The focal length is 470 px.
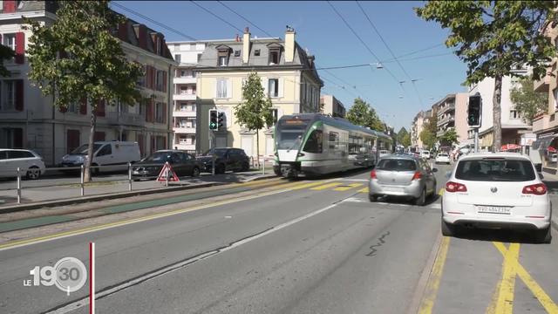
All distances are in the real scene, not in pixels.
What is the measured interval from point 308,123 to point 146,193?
934 cm

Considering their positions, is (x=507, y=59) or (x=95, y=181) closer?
(x=507, y=59)

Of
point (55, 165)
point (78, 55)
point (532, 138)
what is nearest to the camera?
point (78, 55)

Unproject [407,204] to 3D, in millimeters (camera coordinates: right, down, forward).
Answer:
(3948, 1459, 14516)

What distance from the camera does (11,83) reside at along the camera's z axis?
33.2m

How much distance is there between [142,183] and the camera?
19797mm

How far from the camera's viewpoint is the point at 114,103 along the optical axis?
19.0 m

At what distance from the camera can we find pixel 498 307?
509 centimetres

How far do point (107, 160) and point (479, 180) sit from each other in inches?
906

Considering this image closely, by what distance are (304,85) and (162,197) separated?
132ft

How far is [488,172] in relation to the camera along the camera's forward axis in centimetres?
879

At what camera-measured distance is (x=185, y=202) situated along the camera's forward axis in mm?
14242

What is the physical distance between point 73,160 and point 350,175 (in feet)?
52.7

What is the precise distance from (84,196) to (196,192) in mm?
4301

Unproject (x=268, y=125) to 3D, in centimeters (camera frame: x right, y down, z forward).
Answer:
(-84, -268, 3981)

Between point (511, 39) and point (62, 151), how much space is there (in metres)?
30.2

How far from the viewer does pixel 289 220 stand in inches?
429

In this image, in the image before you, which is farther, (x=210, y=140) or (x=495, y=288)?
(x=210, y=140)

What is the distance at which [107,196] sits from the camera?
48.8 ft

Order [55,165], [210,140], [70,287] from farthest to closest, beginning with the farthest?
[210,140]
[55,165]
[70,287]

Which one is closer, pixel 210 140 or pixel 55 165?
pixel 55 165

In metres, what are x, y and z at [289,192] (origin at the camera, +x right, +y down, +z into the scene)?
(0.38, 1.34, 17.94)

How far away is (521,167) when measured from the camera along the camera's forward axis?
864 centimetres
